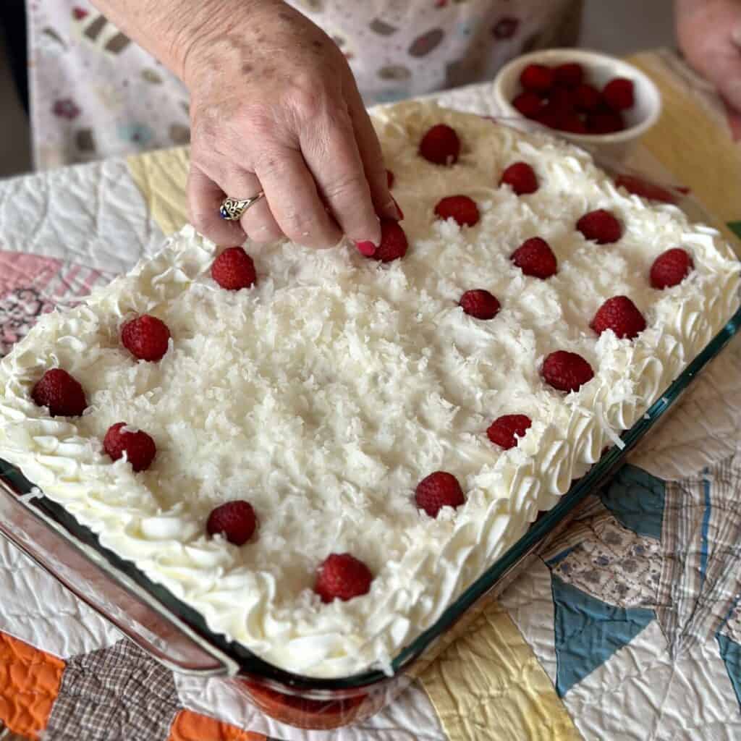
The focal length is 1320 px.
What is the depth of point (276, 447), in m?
0.627
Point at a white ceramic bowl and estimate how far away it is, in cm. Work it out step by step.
Pixel: (594, 77)
Edges: (499, 72), (658, 117)
Size in pixels = √((658 − 499)² + (117 − 72)²) = 165 px
Physical size ≈ 10.8 cm
Distance from the camera = focal length × physical size ÷ size in pixels = 1320 × 10.8 ÷ 165 = 86.4 cm
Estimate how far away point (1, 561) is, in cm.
66.5
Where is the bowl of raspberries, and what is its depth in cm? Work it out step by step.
Pixel: (580, 98)
Edges: (496, 79), (657, 114)
Size in pixels = √((657 − 496)² + (114 − 79)²) = 165 px
Physical size ≈ 10.8 cm
Distance from the camera = focal length × physical size ÷ size in pixels = 1320 × 10.8 ÷ 165 = 86.4 cm
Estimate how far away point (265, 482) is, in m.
0.619
